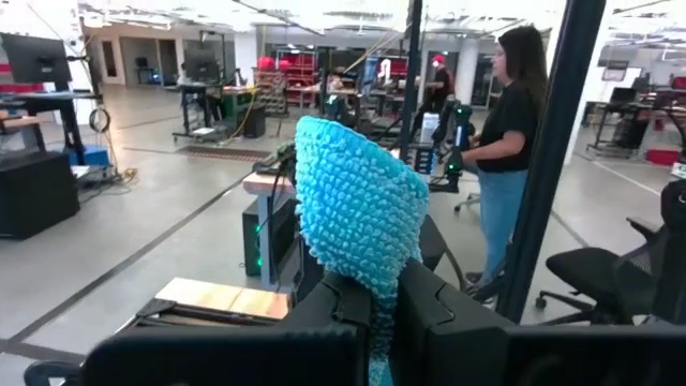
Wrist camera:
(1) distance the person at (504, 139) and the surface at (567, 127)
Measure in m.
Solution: ~1.26 metres
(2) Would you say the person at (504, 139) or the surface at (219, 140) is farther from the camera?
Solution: That would be the surface at (219, 140).
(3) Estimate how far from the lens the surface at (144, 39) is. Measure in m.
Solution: 5.50 metres from the camera.
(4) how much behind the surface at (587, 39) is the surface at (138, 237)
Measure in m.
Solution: 2.47 metres behind.
